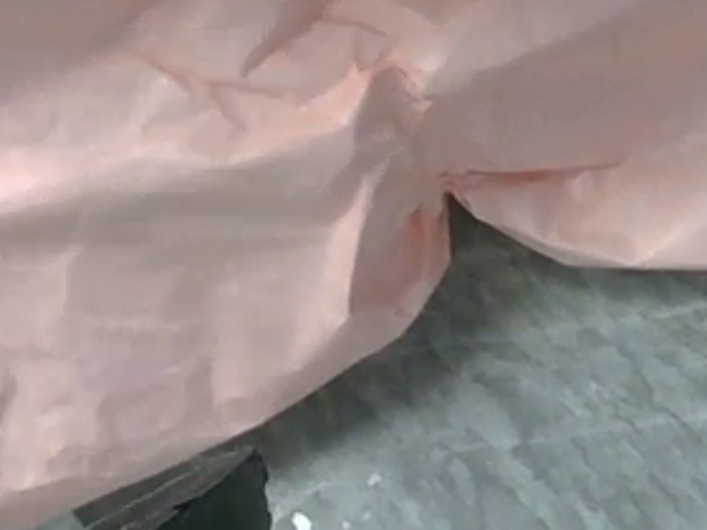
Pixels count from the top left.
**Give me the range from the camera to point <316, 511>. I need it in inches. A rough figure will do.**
Looks like 15 inches.

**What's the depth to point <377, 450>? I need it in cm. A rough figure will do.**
About 37 centimetres from the camera.

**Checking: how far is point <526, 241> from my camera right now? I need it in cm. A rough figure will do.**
Roughly 33 centimetres.

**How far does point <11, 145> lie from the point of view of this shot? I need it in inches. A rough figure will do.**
Close to 12 inches.

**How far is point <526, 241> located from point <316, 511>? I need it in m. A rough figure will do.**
That's roughly 0.12 metres.

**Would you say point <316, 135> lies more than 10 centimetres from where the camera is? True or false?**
True

